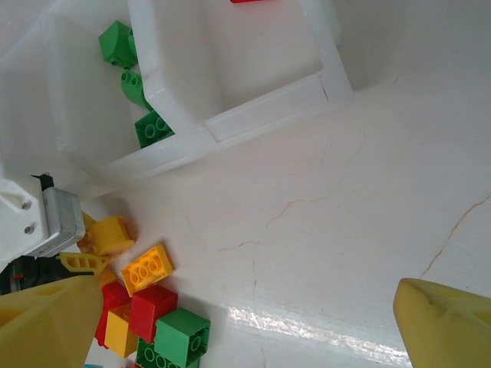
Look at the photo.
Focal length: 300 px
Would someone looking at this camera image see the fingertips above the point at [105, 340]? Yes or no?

yes

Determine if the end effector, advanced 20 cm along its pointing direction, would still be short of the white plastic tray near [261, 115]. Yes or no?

no

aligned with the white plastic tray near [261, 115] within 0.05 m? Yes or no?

yes

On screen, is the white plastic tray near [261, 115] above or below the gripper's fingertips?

above

